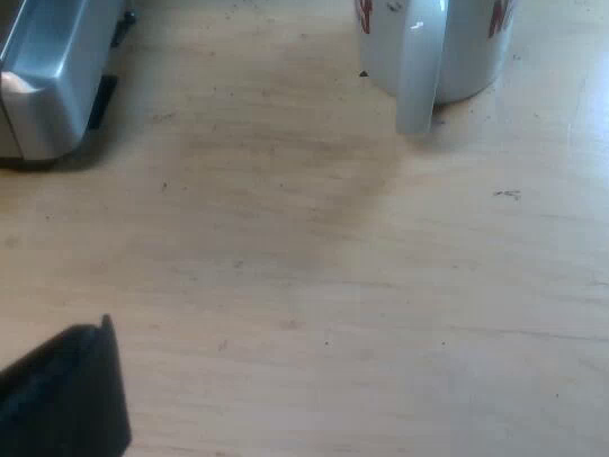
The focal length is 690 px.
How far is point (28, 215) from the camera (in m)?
0.33
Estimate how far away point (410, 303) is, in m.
0.30
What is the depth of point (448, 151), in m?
0.34
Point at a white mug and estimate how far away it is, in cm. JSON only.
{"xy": [433, 17], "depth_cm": 27.8}
